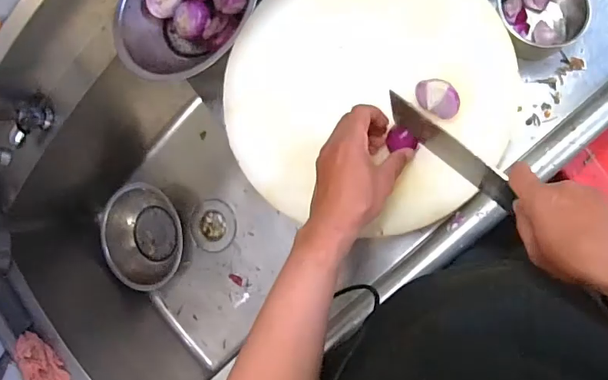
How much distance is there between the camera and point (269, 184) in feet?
1.92

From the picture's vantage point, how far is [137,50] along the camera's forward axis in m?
0.67

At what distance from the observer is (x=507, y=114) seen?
52.4cm

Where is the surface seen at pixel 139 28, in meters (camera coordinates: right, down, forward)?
(-0.266, -0.246, 0.677)

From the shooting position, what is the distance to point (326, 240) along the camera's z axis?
461 millimetres

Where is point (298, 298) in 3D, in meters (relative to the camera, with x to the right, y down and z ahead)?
(-0.007, 0.100, 0.436)

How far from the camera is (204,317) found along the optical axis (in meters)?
1.09

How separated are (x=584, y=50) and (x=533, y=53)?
7.7 cm

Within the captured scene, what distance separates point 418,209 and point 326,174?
0.12 metres

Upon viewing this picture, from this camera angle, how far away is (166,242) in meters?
1.11

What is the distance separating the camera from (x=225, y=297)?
1.06 m

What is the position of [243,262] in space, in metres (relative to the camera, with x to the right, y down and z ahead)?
(-0.141, 0.160, 1.062)

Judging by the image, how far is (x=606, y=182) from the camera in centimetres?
76.2

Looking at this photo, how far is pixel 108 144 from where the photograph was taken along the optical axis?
97.7cm
